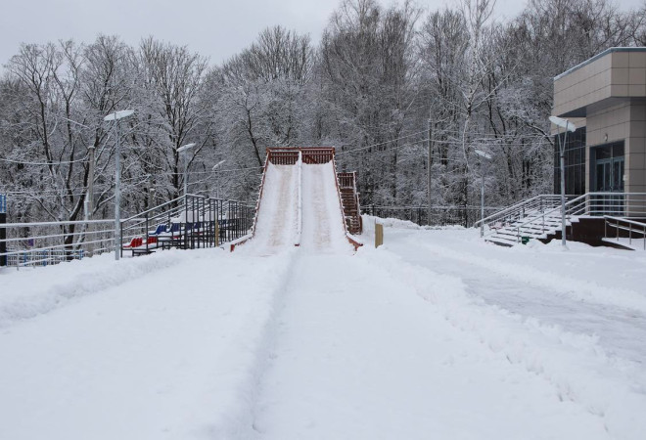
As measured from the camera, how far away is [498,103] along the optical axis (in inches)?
1677

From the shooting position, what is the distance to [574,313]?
28.3 feet

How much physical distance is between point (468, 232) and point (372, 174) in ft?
48.9

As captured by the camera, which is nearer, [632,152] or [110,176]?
[632,152]

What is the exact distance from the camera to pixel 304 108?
159ft

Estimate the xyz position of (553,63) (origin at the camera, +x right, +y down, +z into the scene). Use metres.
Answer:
(17.42, -11.87, 39.34)

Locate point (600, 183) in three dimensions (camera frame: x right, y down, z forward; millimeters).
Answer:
(13562, -1794, 25438)

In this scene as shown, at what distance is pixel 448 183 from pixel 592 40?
14.7 m

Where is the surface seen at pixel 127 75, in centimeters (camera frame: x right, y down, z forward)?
(-1360, -1005, 3625)

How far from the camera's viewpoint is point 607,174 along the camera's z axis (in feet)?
81.1

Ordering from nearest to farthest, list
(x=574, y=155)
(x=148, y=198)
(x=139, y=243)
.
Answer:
(x=139, y=243) < (x=574, y=155) < (x=148, y=198)

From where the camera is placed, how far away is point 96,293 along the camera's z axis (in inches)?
397

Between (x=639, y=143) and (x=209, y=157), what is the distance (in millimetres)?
36271

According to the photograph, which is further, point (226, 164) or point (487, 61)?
point (226, 164)

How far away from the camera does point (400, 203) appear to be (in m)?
47.6

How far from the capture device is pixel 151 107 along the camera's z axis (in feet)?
129

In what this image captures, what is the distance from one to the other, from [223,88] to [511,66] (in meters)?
24.6

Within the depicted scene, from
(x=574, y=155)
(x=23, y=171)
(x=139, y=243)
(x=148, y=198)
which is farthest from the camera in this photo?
(x=148, y=198)

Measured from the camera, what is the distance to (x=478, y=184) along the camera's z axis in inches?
1617

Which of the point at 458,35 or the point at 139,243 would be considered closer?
the point at 139,243

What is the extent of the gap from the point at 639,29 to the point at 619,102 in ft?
72.0

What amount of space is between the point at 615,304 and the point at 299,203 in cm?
1991

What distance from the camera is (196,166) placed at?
50.9 metres
